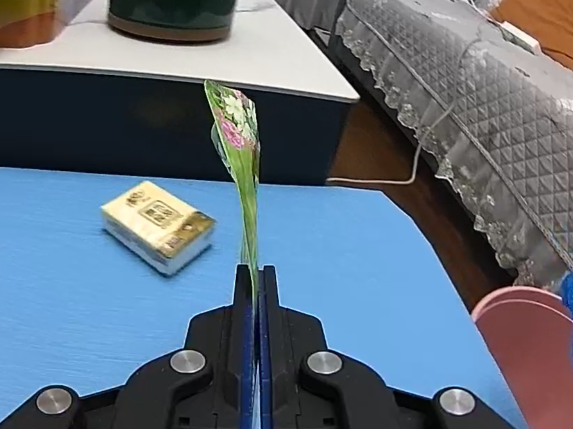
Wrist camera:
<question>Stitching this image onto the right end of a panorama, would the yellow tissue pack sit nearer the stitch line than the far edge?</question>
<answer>yes</answer>
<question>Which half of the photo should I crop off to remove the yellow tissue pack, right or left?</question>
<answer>left</answer>
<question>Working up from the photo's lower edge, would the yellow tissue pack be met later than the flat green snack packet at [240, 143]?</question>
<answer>no</answer>
